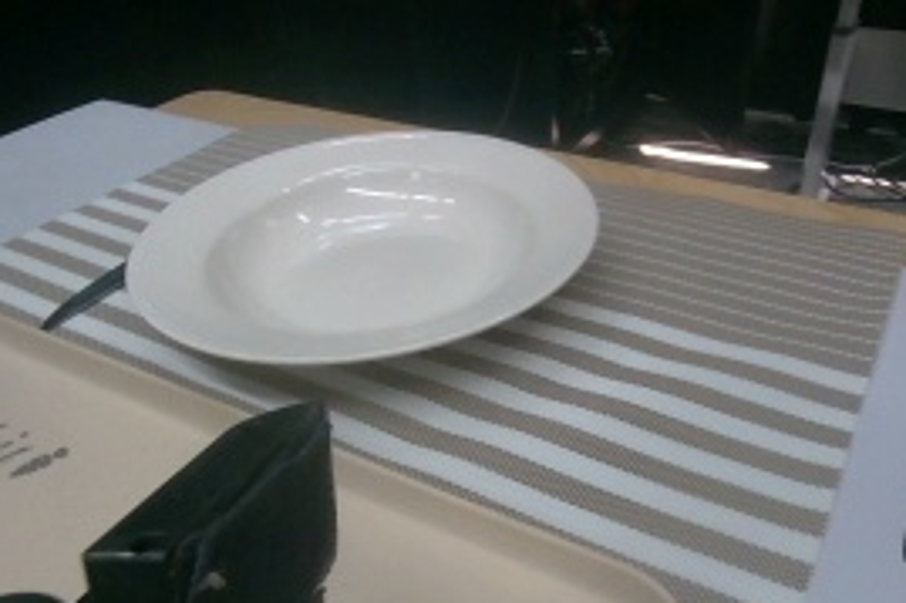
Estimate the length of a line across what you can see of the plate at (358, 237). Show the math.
Real size ≈ 20.8 cm
Opposite edges: (127, 271), (596, 224)
Size in pixels = sqrt((596 - 127)^2 + (271 - 224)^2) = 471 px
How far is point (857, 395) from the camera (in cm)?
29.4
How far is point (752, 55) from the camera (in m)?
1.588
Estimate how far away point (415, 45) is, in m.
1.441
